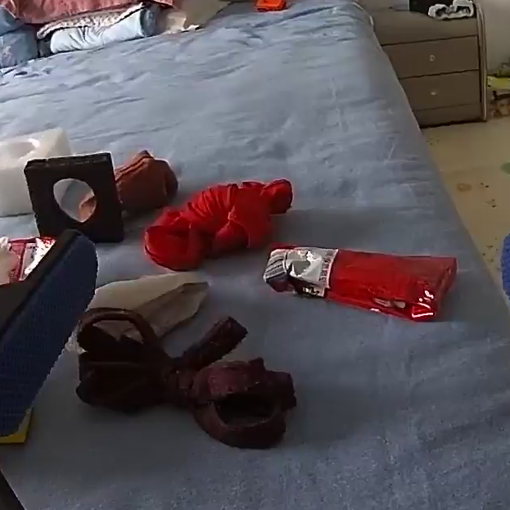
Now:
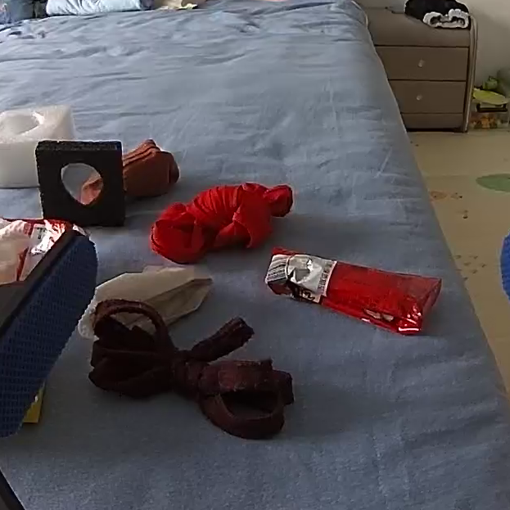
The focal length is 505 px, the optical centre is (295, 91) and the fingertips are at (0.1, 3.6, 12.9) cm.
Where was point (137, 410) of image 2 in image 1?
[127, 425]
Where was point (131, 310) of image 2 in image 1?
[115, 318]
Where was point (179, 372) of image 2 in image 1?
[170, 381]
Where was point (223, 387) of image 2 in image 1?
[214, 394]
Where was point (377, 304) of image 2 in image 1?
[386, 290]
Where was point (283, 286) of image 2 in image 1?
[285, 283]
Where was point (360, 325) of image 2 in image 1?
[369, 316]
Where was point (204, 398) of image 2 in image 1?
[198, 408]
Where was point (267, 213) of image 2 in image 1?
[265, 210]
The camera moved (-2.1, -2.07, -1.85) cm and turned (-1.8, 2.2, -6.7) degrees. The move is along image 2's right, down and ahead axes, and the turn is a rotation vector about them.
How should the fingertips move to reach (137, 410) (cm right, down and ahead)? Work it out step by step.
In image 1: (127, 425)
Lens distortion: too large to triangulate
Estimated depth ≈ 19.3 cm
Right of the camera ≈ -7.4 cm
Down from the camera ≈ 14.9 cm
From the fingertips = (right, down, depth) - fingertips = (-7.4, 14.9, 19.3) - (0.1, 3.6, 12.9) = (-7.5, 11.3, 6.4) cm
Between the fingers? no
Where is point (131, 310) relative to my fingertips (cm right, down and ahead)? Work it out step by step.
In image 1: (115, 318)
Lens distortion: too large to triangulate
Estimated depth ≈ 22.0 cm
Right of the camera ≈ -8.0 cm
Down from the camera ≈ 10.7 cm
From the fingertips = (right, down, depth) - fingertips = (-8.0, 10.7, 22.0) - (0.1, 3.6, 12.9) = (-8.1, 7.1, 9.1) cm
Between the fingers? no
